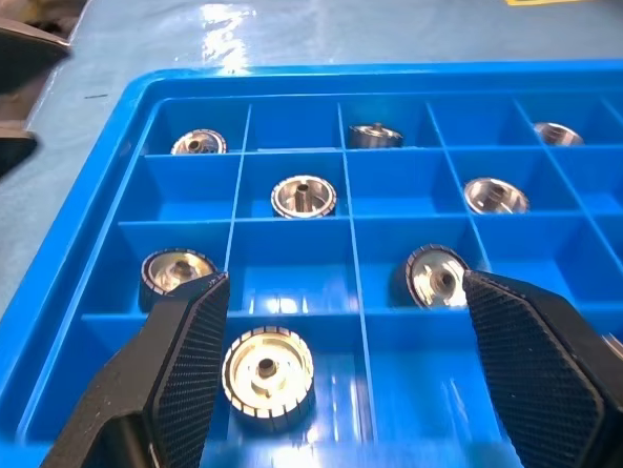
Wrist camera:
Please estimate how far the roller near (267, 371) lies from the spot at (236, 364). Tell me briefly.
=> Around 1.1 cm.
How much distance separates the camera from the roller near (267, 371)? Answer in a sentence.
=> I'd estimate 14.8 cm.
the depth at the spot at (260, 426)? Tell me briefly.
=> 14.5 cm or so.
